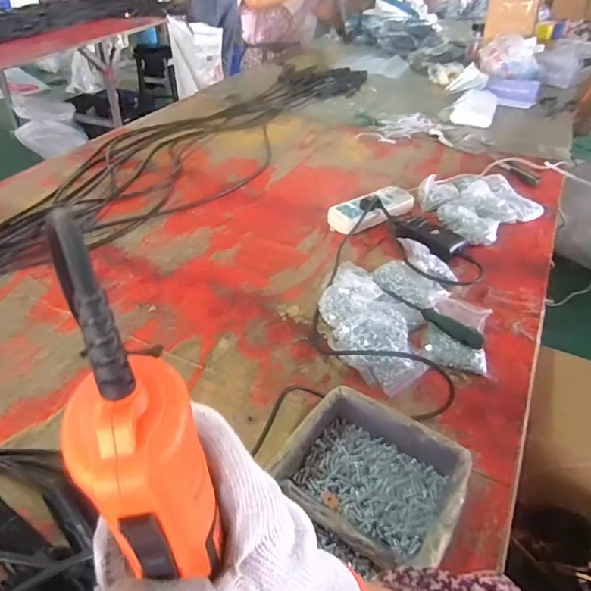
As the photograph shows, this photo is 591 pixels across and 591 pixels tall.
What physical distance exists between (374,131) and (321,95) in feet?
1.384

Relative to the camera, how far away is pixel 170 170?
1204mm

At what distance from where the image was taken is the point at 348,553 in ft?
1.521

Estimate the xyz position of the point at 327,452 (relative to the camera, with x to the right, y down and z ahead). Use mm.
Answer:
(36, 189, 564)

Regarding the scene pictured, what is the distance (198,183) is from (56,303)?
0.513 meters

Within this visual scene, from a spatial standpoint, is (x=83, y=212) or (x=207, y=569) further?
(x=83, y=212)

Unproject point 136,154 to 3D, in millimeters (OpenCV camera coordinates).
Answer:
(-439, -387, 1234)

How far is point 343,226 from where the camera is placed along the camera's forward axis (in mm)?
966

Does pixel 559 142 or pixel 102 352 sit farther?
pixel 559 142

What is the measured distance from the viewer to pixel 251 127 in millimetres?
1455

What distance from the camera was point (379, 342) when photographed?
680 mm

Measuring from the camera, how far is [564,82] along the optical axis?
77.34 inches

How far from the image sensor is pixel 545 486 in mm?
796

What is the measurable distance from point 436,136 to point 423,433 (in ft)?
3.564

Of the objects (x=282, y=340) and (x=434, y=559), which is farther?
(x=282, y=340)

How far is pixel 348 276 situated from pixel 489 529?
426mm

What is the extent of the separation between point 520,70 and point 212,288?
1490 mm

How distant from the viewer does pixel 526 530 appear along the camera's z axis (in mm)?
817

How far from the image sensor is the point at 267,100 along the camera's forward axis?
67.54 inches

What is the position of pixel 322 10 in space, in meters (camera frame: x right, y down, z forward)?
(0.120, -1.373, 2.244)

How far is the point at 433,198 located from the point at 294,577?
96.7 cm

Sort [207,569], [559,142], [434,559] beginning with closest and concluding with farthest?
[207,569], [434,559], [559,142]

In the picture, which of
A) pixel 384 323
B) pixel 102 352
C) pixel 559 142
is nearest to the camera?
pixel 102 352
